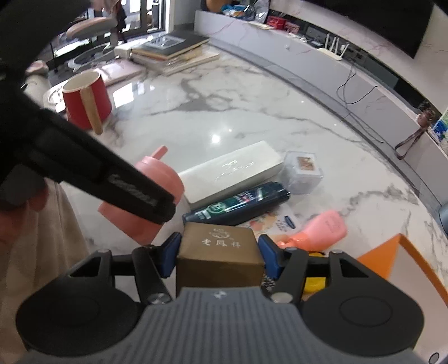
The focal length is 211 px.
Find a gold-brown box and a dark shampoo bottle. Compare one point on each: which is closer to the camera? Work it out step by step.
Gold-brown box: pixel (219, 257), depth ≈ 11.8 cm
Dark shampoo bottle: pixel (238, 203), depth ≈ 25.1 cm
Depths: 11.8 < 25.1
Closer to the camera: gold-brown box
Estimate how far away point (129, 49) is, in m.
0.477
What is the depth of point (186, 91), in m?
0.438
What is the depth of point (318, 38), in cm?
135.8
